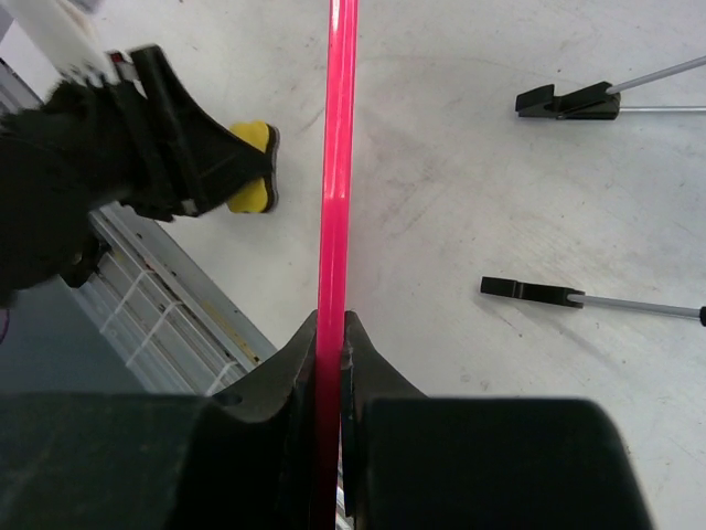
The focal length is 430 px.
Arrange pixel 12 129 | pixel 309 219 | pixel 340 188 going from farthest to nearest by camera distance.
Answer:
pixel 309 219
pixel 12 129
pixel 340 188

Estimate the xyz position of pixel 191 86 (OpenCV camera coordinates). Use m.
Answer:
(-0.179, -0.204, 0.474)

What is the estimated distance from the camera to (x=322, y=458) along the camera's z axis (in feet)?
0.314

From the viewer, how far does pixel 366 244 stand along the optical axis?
0.388 metres

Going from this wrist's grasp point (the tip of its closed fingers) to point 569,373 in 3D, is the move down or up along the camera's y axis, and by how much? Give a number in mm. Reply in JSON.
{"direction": "down", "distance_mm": 61}

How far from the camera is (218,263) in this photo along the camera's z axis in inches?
17.33

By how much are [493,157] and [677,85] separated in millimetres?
138

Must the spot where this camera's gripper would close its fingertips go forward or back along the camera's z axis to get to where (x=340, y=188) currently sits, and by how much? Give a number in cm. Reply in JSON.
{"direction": "back", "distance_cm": 5.2}

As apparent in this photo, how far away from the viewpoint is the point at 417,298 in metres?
0.368

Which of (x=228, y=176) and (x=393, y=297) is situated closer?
(x=228, y=176)

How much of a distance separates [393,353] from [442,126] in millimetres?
201

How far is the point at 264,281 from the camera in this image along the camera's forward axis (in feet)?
1.378

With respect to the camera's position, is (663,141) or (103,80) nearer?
(103,80)

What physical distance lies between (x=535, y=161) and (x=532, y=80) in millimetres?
70

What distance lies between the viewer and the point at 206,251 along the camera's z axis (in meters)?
0.447

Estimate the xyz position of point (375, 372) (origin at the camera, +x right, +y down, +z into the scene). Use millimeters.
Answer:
(5, 22, 93)

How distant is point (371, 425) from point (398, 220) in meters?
0.346

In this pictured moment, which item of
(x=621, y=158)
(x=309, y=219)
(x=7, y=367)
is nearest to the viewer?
(x=621, y=158)

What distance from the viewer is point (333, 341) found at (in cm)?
9.9

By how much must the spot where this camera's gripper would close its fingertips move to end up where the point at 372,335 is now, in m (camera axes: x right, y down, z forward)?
(0.023, 0.039, 0.230)

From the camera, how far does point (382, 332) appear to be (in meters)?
0.376

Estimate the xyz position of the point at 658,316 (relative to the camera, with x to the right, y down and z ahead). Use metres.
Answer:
(0.220, 0.032, 0.308)

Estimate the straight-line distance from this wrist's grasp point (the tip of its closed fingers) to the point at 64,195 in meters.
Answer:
0.119

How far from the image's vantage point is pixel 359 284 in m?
0.387

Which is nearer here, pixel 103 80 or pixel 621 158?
pixel 103 80

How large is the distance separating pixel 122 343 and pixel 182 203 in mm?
289

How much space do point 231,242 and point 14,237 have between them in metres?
0.282
